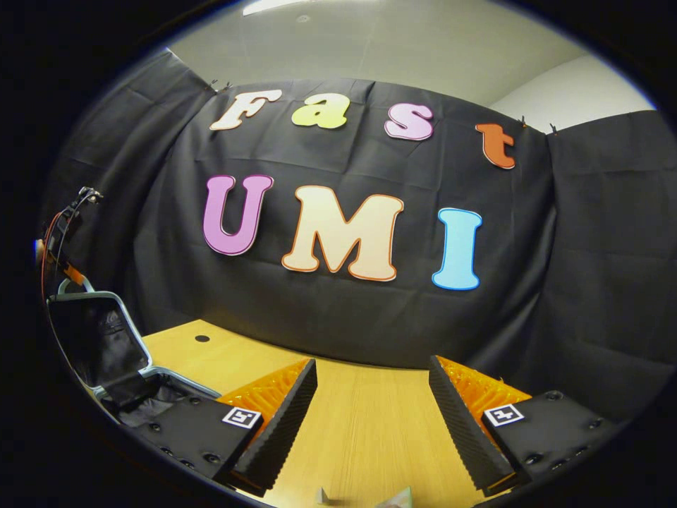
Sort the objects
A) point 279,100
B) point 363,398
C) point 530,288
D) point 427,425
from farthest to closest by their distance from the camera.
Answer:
point 279,100 > point 530,288 > point 363,398 > point 427,425

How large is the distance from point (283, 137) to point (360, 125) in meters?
0.30

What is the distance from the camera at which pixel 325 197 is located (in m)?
0.70

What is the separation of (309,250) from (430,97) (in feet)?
3.07

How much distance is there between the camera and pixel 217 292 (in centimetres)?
72.4

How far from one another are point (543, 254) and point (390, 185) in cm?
68.9

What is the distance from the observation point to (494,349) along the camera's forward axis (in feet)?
2.10

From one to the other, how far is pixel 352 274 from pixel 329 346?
0.29 meters

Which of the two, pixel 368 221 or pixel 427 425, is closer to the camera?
pixel 427 425

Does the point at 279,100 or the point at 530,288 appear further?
the point at 279,100

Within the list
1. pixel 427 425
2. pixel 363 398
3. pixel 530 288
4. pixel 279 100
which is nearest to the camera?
pixel 427 425

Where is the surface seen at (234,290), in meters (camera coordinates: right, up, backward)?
(-0.364, -0.137, -0.713)

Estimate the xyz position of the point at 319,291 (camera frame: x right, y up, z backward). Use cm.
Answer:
(-6.2, -12.9, -68.7)

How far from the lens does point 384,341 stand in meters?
0.68

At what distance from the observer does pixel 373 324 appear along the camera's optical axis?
2.226ft

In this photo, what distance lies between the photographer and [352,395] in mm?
513

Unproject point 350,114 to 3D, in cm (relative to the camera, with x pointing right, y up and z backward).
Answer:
(2.0, 62.9, -74.0)

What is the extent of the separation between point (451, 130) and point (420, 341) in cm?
93.2

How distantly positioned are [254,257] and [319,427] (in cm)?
58.5

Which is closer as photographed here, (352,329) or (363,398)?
(363,398)

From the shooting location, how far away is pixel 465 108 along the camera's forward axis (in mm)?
705

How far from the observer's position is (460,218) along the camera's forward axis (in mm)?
667

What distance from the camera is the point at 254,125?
757mm
